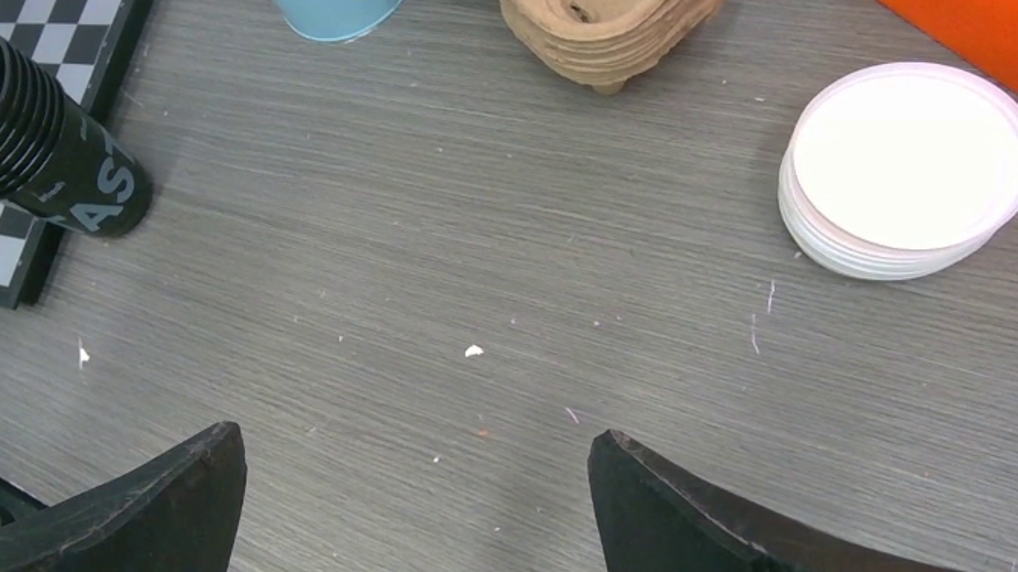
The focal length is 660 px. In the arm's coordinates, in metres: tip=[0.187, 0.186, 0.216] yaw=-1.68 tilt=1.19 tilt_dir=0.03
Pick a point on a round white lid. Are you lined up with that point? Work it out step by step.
Round white lid: at (913, 146)
Where the gripper would land if lowered straight down: (551, 509)
Gap right in the picture: about 0.170 m
Gap up in the picture: about 0.143 m
Picture right, in the arm's axes = (cos(yaw), sin(yaw)) = (cos(-1.68), sin(-1.68)) = (-0.109, -0.994)
Picture up, in the arm's axes = (-sin(yaw), cos(yaw)) = (0.994, -0.109)
Move = gap right * picture right + gap up * picture up = 0.170 * (-0.109, -0.994) + 0.143 * (0.994, -0.109) = (0.124, -0.185) m
Goal = tip + move = (0.187, 0.186) + (0.124, -0.185) = (0.311, 0.001) m
Distance to move = sqrt(0.124^2 + (-0.185)^2) = 0.223 m
Lined up (within 0.02 m)? 0.223 >= 0.02, so no
